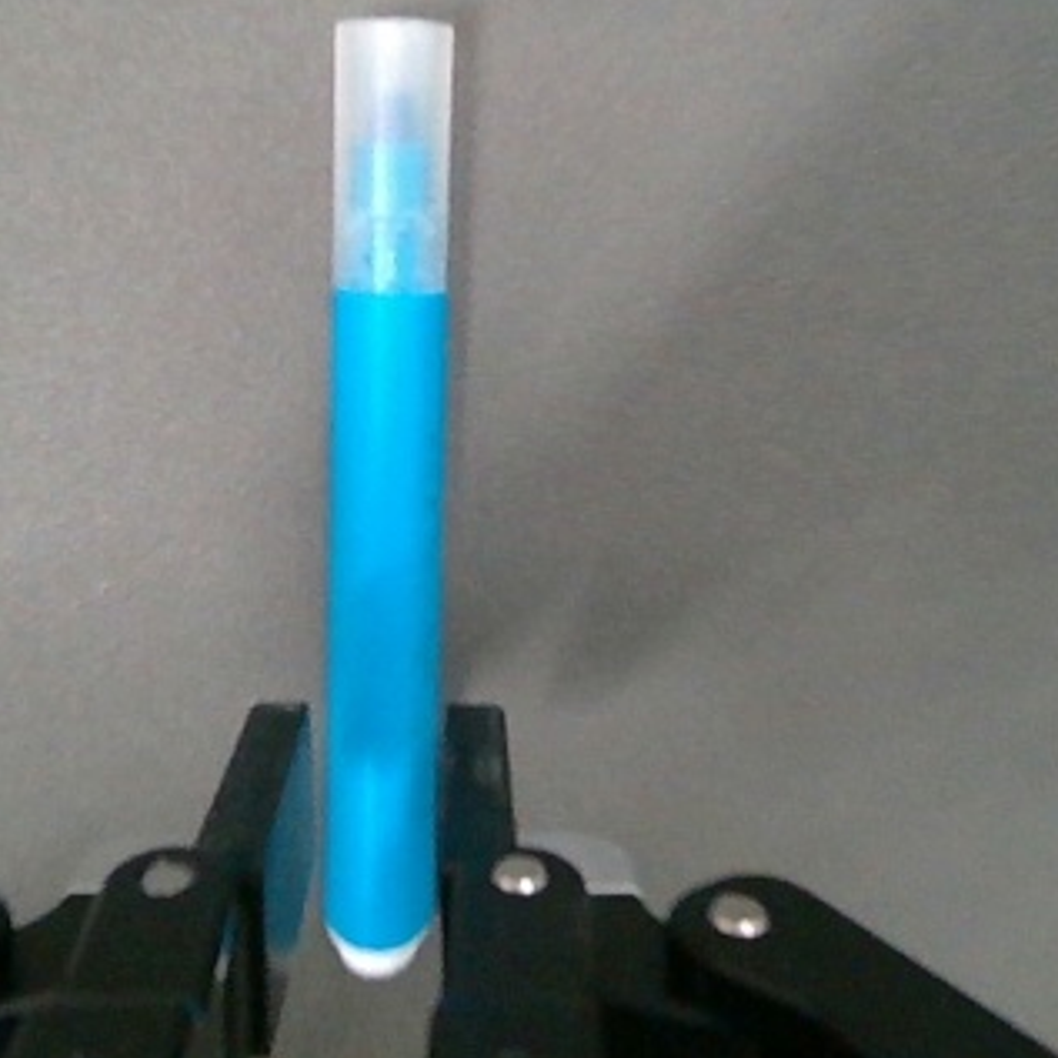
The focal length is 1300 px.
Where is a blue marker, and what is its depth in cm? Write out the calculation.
Location: (375, 892)
Endpoints: (382, 976), (394, 21)
Size in the image = √((394 - 382)² + (976 - 21)²) = 955 px
Physical size ≈ 12.2 cm
Depth = focal length × physical size / size in the image = 1300 × 12.2 / 955 = 16.6 cm
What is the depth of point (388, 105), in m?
0.16
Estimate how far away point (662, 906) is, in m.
0.19
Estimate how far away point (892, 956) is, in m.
0.10
